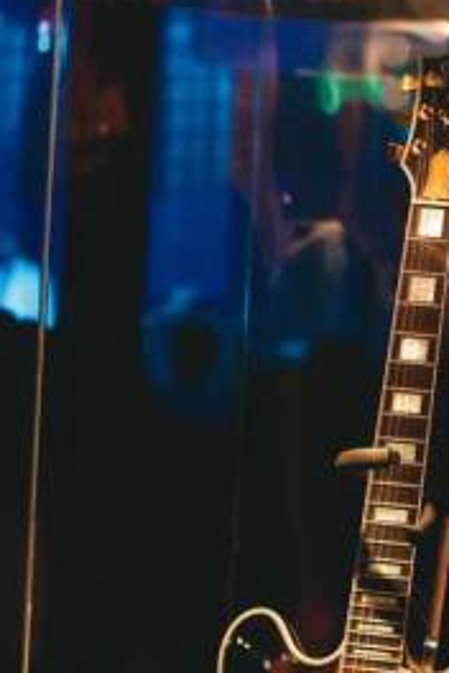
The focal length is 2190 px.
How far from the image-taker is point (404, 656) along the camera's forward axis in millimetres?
2329

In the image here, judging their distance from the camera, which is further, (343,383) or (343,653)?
(343,383)

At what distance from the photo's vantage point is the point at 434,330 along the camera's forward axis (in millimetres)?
2387

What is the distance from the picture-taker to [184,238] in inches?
111

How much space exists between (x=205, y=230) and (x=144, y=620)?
0.53 meters

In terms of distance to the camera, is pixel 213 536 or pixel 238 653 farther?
pixel 213 536

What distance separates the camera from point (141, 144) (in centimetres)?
266

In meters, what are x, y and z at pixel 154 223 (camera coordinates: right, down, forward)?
(-0.09, -0.14, 2.76)

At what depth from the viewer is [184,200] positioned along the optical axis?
9.29 ft

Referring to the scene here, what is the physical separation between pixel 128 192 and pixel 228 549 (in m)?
0.54

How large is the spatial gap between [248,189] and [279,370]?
0.23 meters

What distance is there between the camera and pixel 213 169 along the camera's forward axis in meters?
2.86

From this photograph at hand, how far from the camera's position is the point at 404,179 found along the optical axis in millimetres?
2701

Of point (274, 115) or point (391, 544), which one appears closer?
point (391, 544)

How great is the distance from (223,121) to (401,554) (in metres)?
0.72

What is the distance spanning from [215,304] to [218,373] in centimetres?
9

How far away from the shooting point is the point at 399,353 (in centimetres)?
239

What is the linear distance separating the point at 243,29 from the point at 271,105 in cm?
12

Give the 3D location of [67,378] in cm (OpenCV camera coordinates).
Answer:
(-18, 5, 251)

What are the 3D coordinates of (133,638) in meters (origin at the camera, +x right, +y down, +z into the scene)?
(-0.12, 0.40, 2.88)

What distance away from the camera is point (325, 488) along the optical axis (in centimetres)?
278
